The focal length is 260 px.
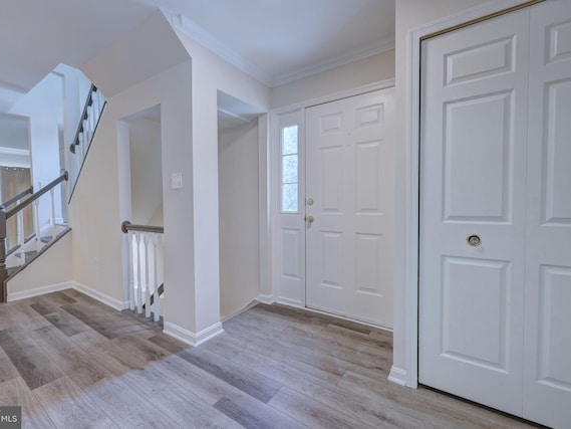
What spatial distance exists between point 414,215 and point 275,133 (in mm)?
1709

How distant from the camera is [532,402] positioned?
1.31m

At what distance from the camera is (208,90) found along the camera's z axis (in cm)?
202

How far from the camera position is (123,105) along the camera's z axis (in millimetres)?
2438

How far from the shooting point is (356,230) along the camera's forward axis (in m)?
2.36

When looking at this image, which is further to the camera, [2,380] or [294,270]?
[294,270]

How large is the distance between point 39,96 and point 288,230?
4262 mm

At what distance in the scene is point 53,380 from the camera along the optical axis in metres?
1.49

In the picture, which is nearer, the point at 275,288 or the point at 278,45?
the point at 278,45

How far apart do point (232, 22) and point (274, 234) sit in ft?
6.14

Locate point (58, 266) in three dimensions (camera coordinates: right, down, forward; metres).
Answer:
(-2.86, 0.66, 3.09)

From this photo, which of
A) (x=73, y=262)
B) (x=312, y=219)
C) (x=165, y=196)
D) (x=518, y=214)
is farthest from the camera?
(x=73, y=262)

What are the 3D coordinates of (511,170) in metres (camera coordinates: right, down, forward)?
(1.11, -0.22, 1.33)

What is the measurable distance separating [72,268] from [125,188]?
1630 millimetres

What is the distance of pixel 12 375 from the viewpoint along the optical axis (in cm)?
152

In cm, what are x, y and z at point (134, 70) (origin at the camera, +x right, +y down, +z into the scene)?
(-132, -125, 218)

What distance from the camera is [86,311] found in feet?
8.09

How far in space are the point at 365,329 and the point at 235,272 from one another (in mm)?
1592

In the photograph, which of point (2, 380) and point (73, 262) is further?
point (73, 262)

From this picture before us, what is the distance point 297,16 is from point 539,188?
69.6 inches

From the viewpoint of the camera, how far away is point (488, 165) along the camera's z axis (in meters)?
1.37

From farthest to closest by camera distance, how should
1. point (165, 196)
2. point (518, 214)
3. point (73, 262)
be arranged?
1. point (73, 262)
2. point (165, 196)
3. point (518, 214)

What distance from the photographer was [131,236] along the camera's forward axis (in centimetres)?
249
